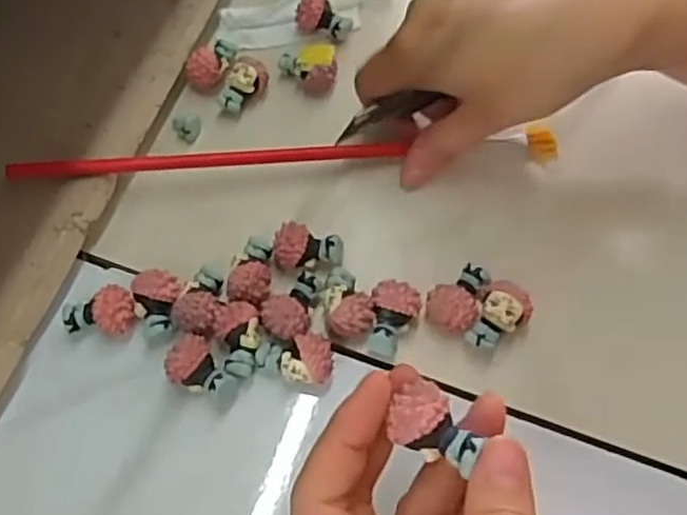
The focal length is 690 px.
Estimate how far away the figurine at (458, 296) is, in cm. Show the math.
Edge pixels: (470, 263), (449, 333)
True span across the view ≈ 3.0 cm
Span in pixels = √((470 - 449)² + (333 - 263)²) = 73 px
Depth = focal length × true span / span in pixels = 690 × 3.0 / 73 = 28.4 cm
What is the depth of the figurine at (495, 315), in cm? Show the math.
Edge pixels: (517, 284), (486, 351)
True span across the view ≈ 2.9 cm
Span in pixels = √((517 - 486)² + (351 - 284)²) = 74 px
Depth = focal length × true span / span in pixels = 690 × 2.9 / 74 = 27.0 cm
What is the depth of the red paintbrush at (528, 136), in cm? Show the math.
Edge pixels: (8, 164), (558, 143)
True span across the view ≈ 24.9 cm
Span in pixels = √((558 - 8)² + (164 - 143)²) = 550 px
Depth = focal length × true span / span in pixels = 690 × 24.9 / 550 = 31.2 cm
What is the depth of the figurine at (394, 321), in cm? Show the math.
Edge pixels: (394, 279), (387, 361)
True span across the view ≈ 3.3 cm
Span in pixels = √((394 - 387)² + (361 - 279)²) = 82 px
Depth = focal length × true span / span in pixels = 690 × 3.3 / 82 = 27.8 cm
